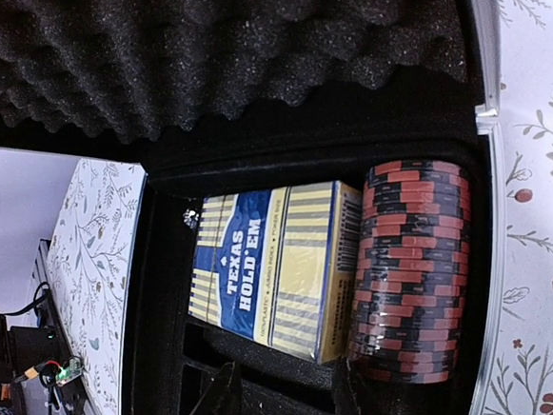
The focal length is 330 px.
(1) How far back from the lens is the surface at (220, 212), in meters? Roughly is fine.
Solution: roughly 0.16m
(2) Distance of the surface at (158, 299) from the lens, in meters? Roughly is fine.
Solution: roughly 0.20m
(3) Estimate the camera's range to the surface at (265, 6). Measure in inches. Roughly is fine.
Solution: roughly 3in
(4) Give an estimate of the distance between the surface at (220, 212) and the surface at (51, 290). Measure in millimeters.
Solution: roughly 391mm
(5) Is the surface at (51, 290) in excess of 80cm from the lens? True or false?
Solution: false
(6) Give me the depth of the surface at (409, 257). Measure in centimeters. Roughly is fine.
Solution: roughly 9cm
